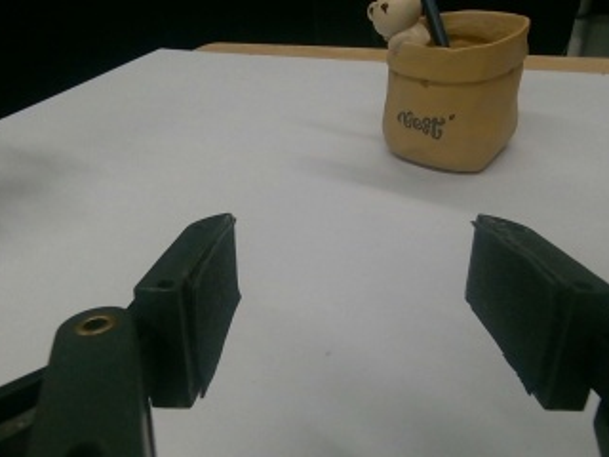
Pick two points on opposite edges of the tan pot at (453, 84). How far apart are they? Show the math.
Actual size ≈ 7.3 cm
Edge pixels: (388, 83), (517, 95)
Apparent size = √((517 - 388)² + (95 - 83)²) = 130 px
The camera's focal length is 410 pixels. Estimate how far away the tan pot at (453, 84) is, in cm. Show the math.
Distance from the camera = focal length × actual size / apparent size = 410 × 7.3 / 130 = 23.0 cm
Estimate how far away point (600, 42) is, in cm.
135.3
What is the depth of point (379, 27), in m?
0.23
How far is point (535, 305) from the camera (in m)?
0.08
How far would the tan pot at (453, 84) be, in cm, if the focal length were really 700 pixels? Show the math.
Distance from the camera = focal length × actual size / apparent size = 700 × 7.3 / 130 = 39.3 cm
